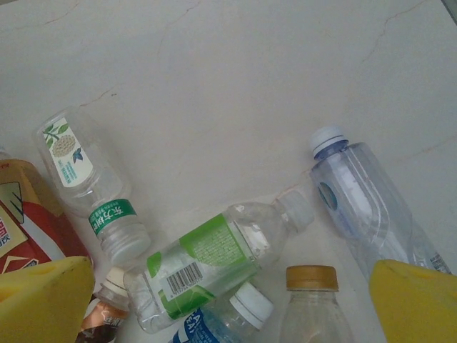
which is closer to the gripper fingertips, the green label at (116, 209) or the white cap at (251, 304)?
the white cap
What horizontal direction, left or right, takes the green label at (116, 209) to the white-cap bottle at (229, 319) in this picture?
right
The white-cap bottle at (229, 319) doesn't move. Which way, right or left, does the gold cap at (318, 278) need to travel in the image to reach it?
left
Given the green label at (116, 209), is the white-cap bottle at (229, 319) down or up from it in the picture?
down
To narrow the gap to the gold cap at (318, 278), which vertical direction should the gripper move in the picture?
down
